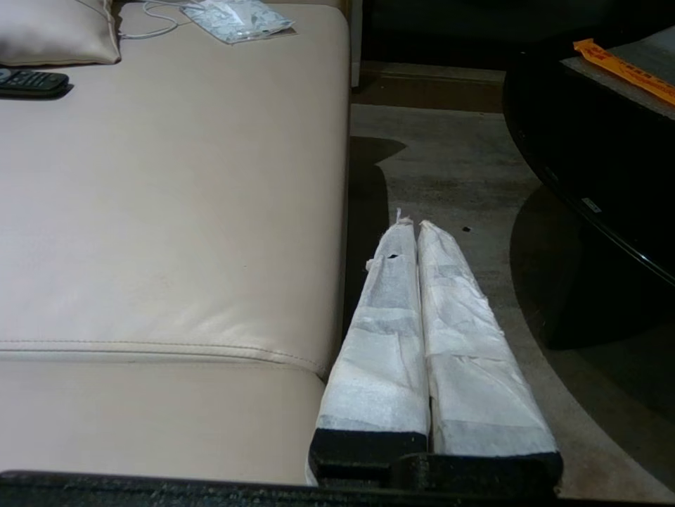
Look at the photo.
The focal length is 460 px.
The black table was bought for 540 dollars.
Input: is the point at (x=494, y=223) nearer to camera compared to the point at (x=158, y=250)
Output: No
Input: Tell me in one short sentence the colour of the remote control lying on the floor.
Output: The remote control is black, but it is lying on the sofa, not on the floor.
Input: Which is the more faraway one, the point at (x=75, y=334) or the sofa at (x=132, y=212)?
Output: The sofa at (x=132, y=212)
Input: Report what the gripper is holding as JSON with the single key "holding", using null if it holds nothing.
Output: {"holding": null}
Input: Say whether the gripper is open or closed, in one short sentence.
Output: The gripper is closed, or very nearly so, with its two fingers side by side.
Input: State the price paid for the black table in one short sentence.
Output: The black table cost 540 dollars.
